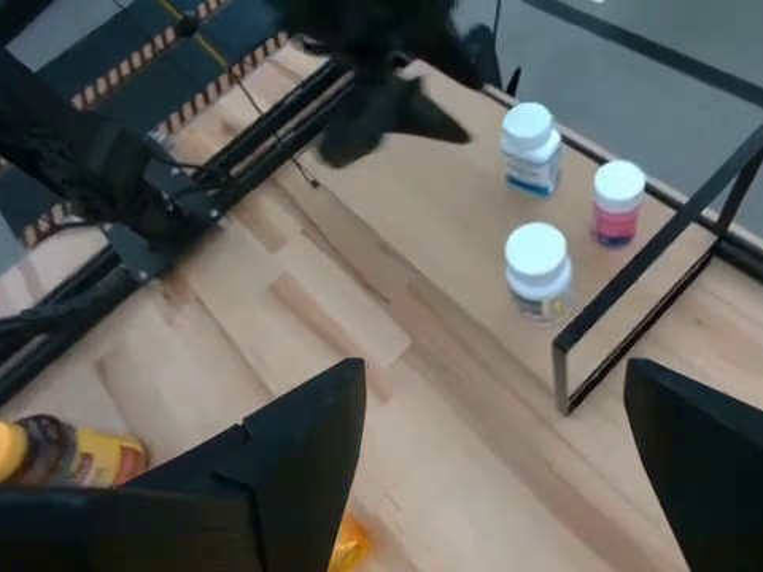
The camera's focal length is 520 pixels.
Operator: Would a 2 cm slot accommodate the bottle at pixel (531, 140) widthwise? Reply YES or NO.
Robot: NO.
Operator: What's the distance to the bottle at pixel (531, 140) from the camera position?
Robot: Depth: 0.435 m.
